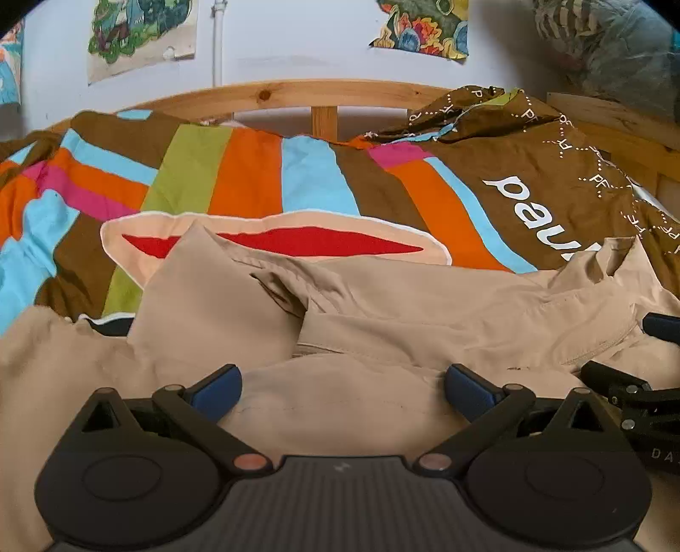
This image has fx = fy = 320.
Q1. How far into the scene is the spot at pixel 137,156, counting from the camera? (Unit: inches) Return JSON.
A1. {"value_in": 12.0}

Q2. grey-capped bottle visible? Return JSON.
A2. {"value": false}

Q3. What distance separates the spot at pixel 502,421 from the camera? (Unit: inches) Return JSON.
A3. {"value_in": 2.9}

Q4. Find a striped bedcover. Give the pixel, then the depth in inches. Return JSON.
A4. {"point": [255, 170], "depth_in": 15.8}

